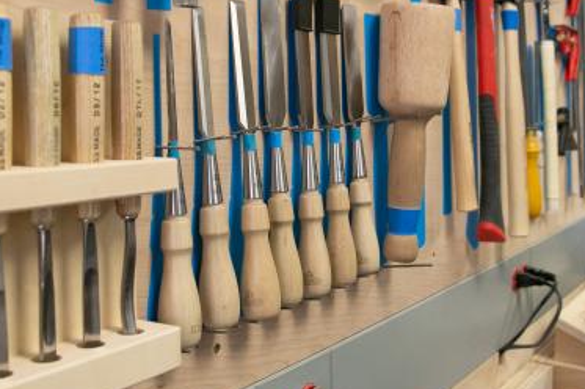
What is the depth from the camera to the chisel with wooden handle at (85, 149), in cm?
60.9
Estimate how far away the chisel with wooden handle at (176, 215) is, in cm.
73.1
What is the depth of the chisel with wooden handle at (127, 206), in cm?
64.9
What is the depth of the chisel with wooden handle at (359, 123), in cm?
100.9
